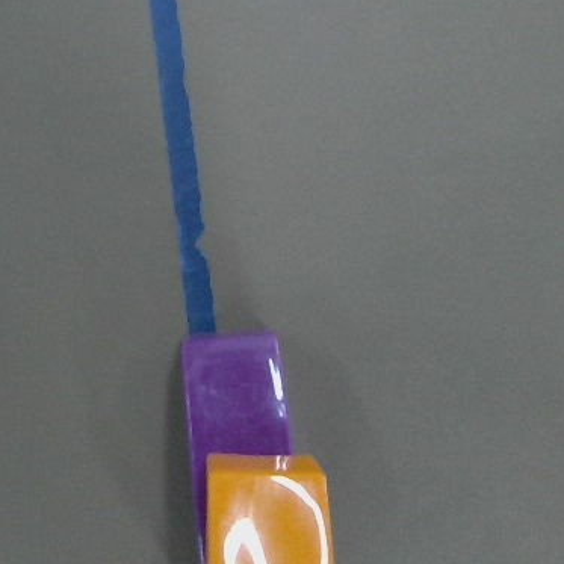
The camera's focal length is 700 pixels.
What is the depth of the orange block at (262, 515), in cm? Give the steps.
Physical size ≈ 3.1 cm
Edge pixels: (207, 515), (330, 515)
Apparent size = 330 - 207 = 123 px
Distance from the camera = focal length * physical size / apparent size = 700 * 3.1 / 123 = 17.6 cm
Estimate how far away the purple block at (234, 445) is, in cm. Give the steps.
Physical size ≈ 3.2 cm
Edge pixels: (188, 450), (291, 440)
Apparent size = sqrt((291 - 188)^2 + (450 - 440)^2) = 103 px
Distance from the camera = focal length * physical size / apparent size = 700 * 3.2 / 103 = 21.7 cm
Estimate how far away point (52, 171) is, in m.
0.246
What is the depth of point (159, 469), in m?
0.238
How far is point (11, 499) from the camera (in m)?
0.237
